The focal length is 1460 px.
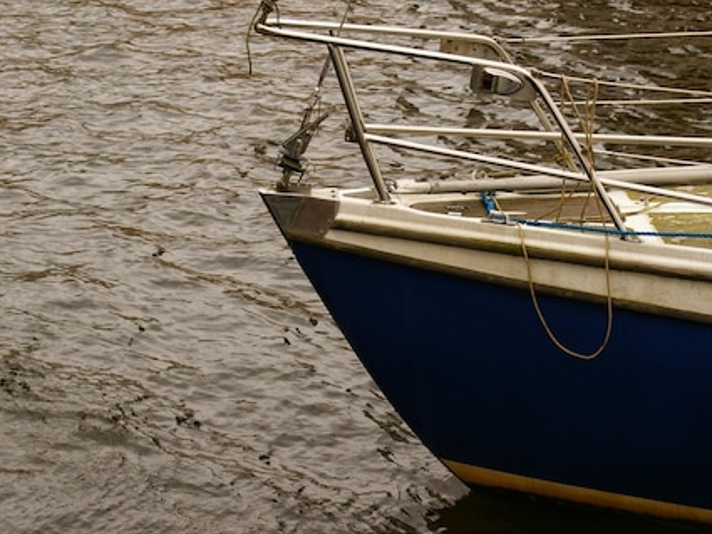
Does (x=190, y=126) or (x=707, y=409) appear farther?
(x=190, y=126)

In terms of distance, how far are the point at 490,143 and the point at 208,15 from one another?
5610mm

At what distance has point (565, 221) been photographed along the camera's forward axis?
27.3ft

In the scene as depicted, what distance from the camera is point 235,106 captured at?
16.4 meters

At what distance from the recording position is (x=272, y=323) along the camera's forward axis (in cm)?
1121

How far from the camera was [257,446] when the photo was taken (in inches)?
370

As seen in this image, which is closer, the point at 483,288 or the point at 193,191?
the point at 483,288

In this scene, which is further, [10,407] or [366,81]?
[366,81]

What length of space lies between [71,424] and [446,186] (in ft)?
9.95

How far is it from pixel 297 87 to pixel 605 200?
10093mm

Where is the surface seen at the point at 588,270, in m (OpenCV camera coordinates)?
(1.16, 0.02, 7.33)

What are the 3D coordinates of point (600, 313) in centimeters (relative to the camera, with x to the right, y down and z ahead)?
(123, 24, 739)

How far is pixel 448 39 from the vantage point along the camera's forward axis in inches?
308

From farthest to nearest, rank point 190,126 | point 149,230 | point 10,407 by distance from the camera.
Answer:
1. point 190,126
2. point 149,230
3. point 10,407

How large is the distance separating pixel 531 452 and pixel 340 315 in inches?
51.4

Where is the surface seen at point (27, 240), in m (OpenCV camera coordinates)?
(-2.84, -0.23, 12.57)

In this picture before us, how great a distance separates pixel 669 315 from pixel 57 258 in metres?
6.39

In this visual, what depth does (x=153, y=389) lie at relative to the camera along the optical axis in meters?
10.1

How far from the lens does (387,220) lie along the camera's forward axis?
756 cm

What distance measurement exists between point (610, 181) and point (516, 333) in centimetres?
94

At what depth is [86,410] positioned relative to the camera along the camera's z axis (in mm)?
9726

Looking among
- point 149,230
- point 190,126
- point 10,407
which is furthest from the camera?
point 190,126

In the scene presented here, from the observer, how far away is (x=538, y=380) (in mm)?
7740
